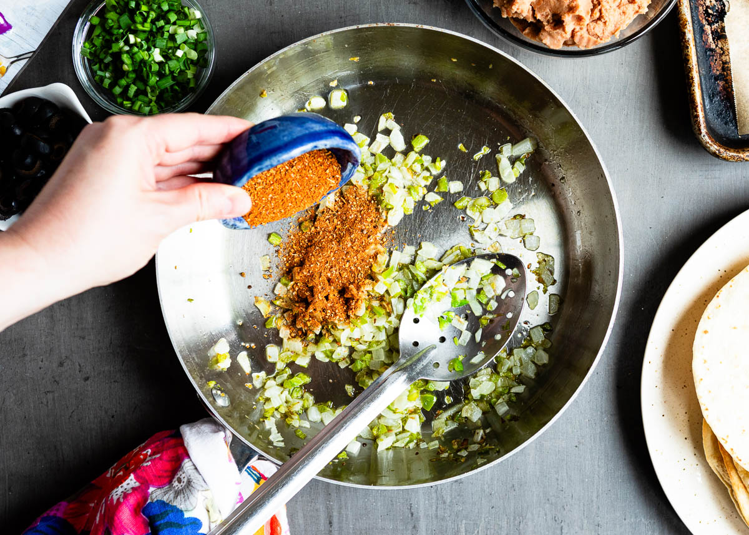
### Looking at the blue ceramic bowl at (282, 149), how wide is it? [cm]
About 7.6 cm

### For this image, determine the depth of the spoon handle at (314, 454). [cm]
About 39.4 cm

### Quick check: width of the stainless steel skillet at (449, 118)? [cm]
About 30.7 cm

